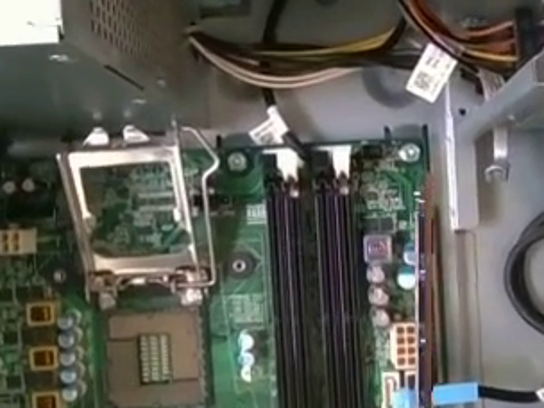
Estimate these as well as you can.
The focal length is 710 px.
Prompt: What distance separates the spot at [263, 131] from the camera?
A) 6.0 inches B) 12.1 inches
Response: B

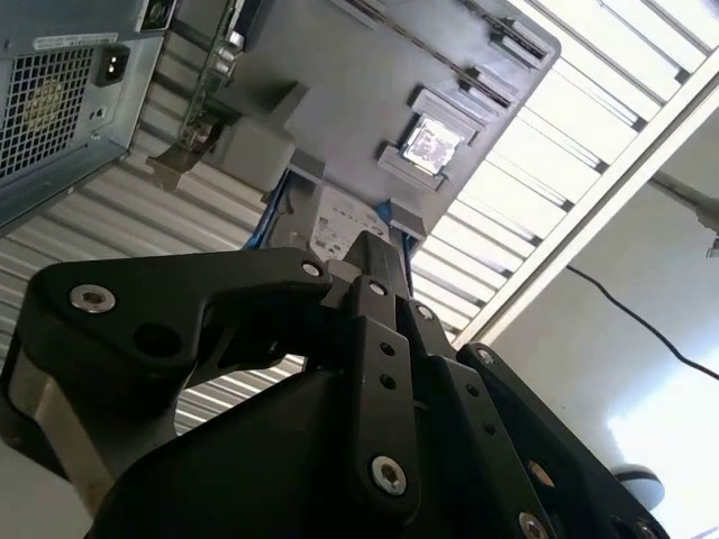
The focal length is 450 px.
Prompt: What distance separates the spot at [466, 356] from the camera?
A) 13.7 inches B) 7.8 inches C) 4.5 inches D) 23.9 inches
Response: C

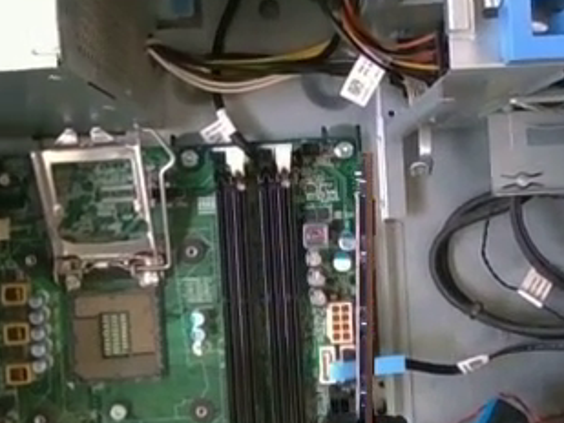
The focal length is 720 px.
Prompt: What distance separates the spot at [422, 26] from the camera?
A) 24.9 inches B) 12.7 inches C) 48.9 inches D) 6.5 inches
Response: B

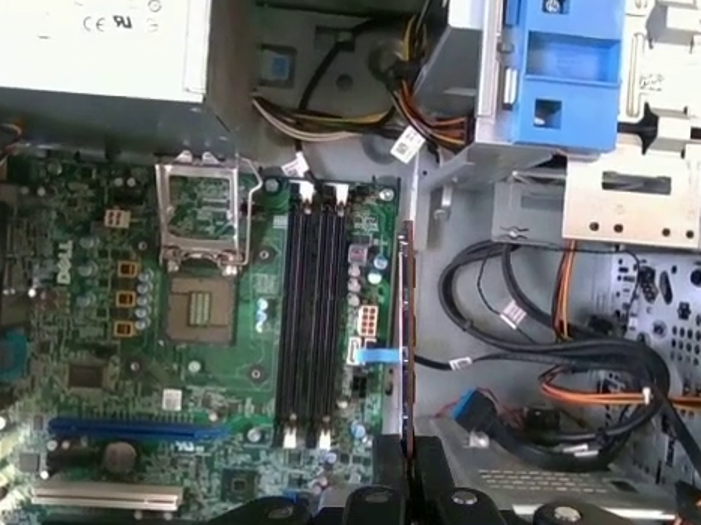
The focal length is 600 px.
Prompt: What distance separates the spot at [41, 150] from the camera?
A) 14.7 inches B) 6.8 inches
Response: A

